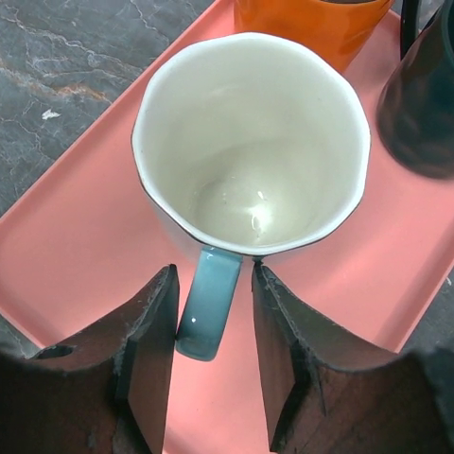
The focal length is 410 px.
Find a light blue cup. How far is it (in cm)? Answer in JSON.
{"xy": [250, 131], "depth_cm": 18.5}
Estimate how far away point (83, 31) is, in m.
0.28
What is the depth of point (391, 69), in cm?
28.0
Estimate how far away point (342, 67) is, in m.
0.25
